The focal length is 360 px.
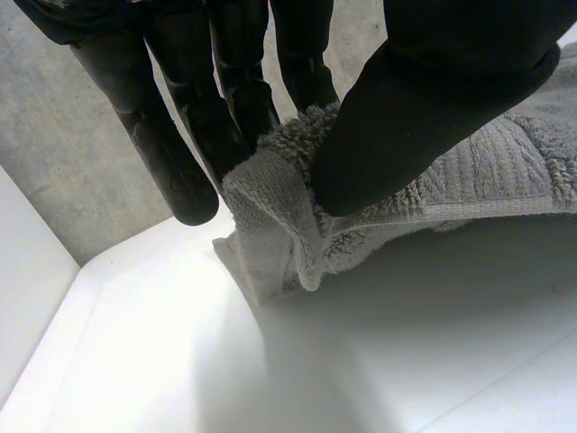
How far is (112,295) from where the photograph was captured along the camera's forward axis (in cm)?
42.9

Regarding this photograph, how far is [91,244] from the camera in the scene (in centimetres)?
61.4

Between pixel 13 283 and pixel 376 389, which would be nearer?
pixel 376 389

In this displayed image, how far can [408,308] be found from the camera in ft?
0.73

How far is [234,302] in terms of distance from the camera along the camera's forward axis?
0.31 metres

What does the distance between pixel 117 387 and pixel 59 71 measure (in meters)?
0.48

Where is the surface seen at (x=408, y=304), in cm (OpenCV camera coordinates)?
(7.6, 5.4, 22.6)

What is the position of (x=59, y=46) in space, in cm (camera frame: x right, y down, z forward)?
(-33.9, -25.5, 51.7)

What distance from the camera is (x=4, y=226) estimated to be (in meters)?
0.46

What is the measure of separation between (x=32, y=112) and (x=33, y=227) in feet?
0.58

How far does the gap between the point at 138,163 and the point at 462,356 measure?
56.5cm

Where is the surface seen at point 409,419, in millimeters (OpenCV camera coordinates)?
(56, 93, 164)

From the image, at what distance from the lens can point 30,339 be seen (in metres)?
0.39

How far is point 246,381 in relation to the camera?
0.22 m

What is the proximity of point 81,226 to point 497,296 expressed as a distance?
2.040 feet

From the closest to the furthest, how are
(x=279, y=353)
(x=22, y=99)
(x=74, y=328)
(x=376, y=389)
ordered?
(x=376, y=389) → (x=279, y=353) → (x=74, y=328) → (x=22, y=99)

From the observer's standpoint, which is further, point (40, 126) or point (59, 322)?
point (40, 126)

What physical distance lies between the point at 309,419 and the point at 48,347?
336mm

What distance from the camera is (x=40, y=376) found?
1.094 feet

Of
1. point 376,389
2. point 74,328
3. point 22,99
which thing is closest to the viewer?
point 376,389

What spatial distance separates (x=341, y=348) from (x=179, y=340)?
143 mm

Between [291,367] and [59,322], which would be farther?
[59,322]

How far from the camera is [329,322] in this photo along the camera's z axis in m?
0.24
